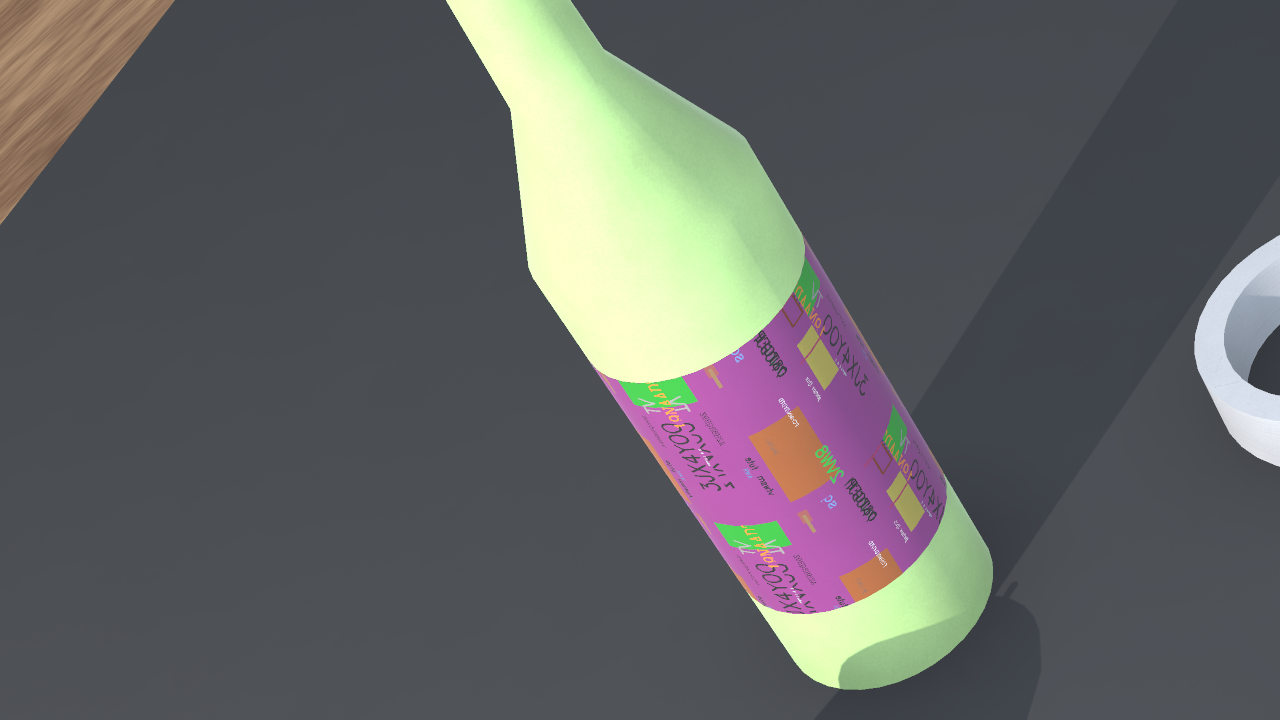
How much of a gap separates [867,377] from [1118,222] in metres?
0.200

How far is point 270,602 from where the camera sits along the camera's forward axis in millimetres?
1074

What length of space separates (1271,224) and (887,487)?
0.204 metres

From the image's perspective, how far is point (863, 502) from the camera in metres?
0.836

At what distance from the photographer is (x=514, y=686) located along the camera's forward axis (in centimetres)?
96.8

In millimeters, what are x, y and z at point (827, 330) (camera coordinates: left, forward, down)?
(-57, 813, -9)

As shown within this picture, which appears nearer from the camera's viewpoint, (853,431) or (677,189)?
(677,189)

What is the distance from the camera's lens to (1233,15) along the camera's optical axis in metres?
1.048

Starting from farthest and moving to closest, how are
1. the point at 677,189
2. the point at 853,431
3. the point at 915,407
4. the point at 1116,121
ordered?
the point at 1116,121
the point at 915,407
the point at 853,431
the point at 677,189

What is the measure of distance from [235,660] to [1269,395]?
0.426m

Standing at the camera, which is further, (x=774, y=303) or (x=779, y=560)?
(x=779, y=560)

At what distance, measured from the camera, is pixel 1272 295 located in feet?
2.976

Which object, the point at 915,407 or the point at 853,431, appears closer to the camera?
the point at 853,431

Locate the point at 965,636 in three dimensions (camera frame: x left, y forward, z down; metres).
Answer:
(-0.107, 0.880, 0.091)

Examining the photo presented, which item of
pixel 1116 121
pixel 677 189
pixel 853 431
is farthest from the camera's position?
pixel 1116 121

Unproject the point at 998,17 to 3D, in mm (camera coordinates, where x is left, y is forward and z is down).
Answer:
(-150, 1123, -143)

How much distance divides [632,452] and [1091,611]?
0.755 feet

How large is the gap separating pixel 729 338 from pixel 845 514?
81 millimetres

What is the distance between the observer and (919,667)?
877 millimetres

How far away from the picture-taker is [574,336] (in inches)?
31.85

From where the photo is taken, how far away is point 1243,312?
90.0cm

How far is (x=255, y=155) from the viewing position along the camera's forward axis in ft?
4.415

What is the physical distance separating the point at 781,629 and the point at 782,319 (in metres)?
0.132
